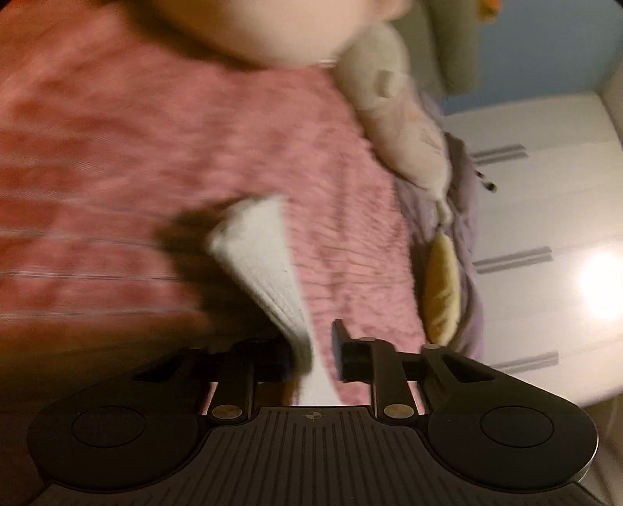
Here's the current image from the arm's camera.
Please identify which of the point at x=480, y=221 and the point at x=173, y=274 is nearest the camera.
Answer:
point at x=173, y=274
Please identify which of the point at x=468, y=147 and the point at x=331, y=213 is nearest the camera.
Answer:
point at x=331, y=213
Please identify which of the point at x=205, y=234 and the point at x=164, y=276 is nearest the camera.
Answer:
point at x=164, y=276
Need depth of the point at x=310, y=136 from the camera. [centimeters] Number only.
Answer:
24.8
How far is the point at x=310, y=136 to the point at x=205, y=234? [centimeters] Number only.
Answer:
16.6
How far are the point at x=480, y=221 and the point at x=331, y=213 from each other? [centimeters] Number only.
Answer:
200.4
